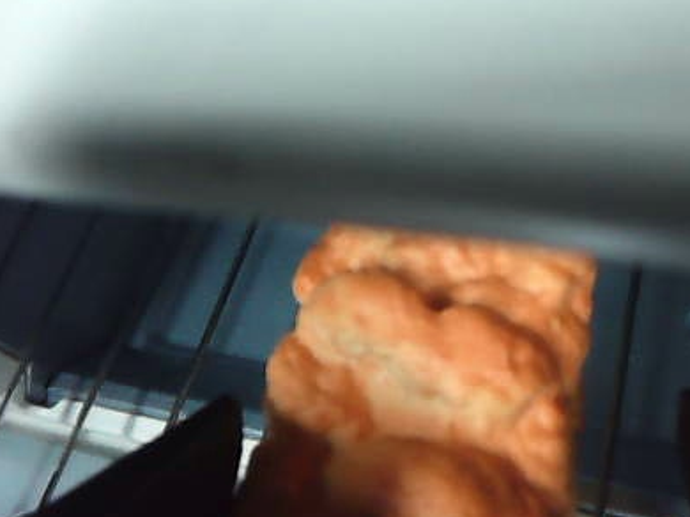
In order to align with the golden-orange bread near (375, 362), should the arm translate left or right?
left
